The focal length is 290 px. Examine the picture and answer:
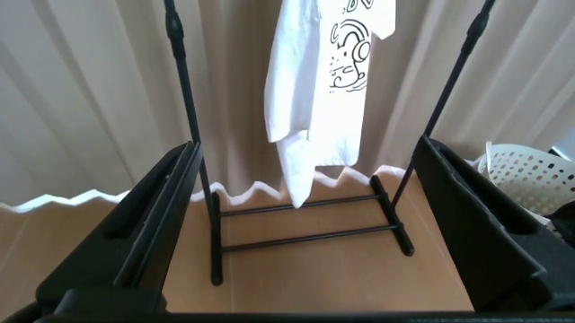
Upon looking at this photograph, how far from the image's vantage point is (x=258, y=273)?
1110 millimetres

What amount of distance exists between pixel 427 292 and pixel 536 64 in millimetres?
963

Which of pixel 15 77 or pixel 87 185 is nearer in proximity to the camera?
pixel 15 77

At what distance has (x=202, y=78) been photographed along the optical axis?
0.94m

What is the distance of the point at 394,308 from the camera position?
1.03 metres

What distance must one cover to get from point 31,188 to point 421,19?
1586 millimetres

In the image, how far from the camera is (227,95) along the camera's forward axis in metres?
0.99

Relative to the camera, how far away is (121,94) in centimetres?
93.8

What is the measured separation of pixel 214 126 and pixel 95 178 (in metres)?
0.56

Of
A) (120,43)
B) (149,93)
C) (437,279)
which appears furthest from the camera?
(437,279)

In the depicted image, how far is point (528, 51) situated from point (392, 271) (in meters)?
0.95

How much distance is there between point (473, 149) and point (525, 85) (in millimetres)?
367

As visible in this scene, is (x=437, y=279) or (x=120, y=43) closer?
(x=120, y=43)

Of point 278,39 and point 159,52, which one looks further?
point 159,52

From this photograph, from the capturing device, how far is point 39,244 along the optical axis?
3.847ft

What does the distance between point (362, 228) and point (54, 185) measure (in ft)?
4.22

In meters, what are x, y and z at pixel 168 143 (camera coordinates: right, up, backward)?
(-0.432, 0.066, -1.112)

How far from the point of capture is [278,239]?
121.2 centimetres

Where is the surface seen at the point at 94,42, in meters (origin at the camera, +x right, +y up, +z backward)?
(-0.518, 0.324, -0.810)

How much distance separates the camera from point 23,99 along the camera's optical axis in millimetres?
908

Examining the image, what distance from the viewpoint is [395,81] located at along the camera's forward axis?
3.533 feet

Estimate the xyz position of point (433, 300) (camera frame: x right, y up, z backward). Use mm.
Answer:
(539, -504, -1054)

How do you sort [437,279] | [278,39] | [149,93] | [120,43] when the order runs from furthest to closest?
[437,279] > [149,93] > [120,43] > [278,39]
